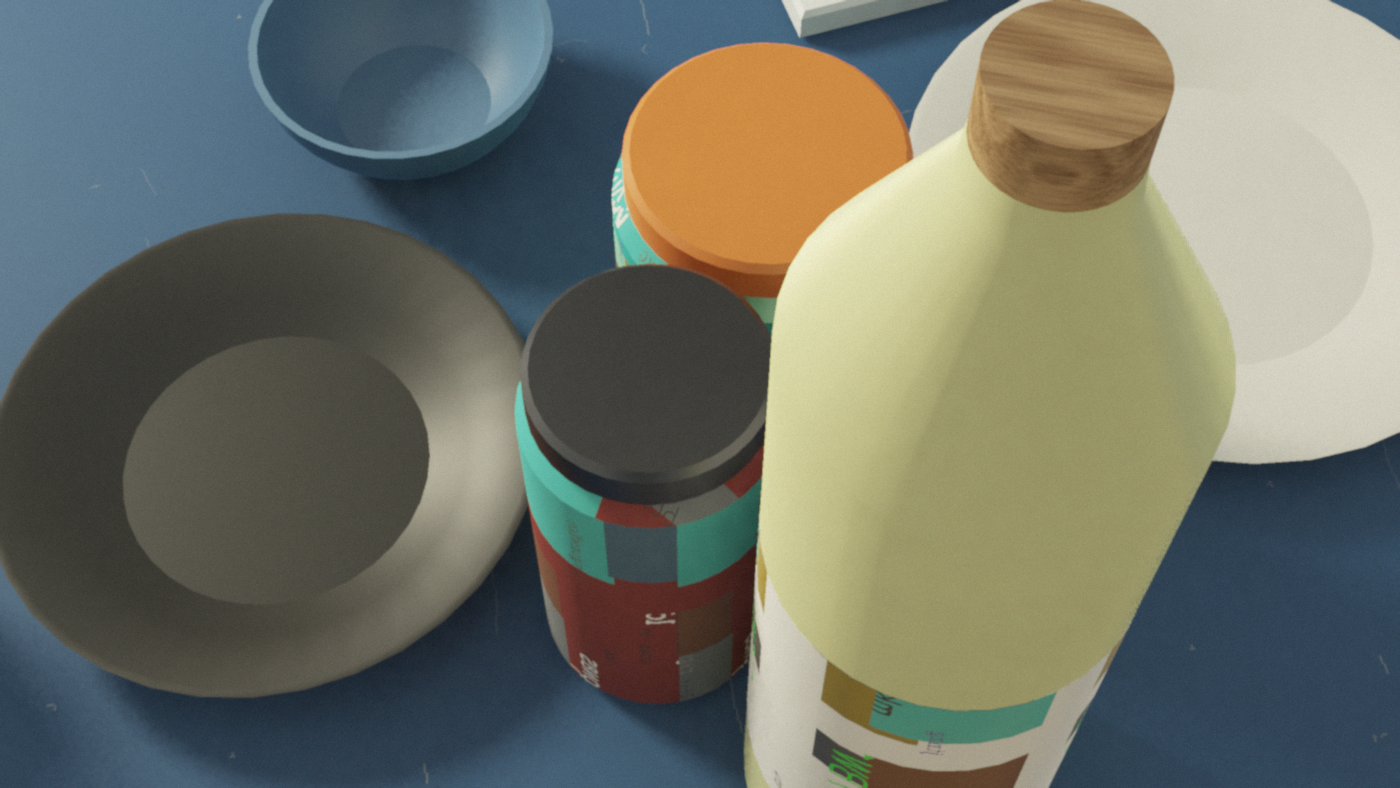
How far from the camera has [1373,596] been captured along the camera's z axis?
58.0 cm

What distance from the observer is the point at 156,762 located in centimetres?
55.2

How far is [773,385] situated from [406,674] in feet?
0.822

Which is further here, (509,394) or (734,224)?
(509,394)

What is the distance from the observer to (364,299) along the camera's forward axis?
24.52 inches

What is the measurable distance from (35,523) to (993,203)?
0.381 meters

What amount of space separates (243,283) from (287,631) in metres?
0.129

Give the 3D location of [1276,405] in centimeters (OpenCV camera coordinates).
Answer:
(18.7, 0.4, 60.2)

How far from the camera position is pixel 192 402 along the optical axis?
2.002ft

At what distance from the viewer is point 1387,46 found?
0.672m

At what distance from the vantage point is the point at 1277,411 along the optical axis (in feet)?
1.968

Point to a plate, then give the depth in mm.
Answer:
(261, 455), 600 mm

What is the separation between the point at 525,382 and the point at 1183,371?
18.0cm

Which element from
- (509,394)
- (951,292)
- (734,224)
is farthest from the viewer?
(509,394)

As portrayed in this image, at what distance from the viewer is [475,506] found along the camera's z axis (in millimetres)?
580

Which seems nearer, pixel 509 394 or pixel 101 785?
pixel 101 785

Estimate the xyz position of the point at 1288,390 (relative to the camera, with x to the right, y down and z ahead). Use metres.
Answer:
(0.193, -0.001, 0.607)

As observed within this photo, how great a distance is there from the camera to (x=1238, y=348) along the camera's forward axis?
0.622m

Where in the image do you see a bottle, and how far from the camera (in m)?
(982, 428), 0.318 m
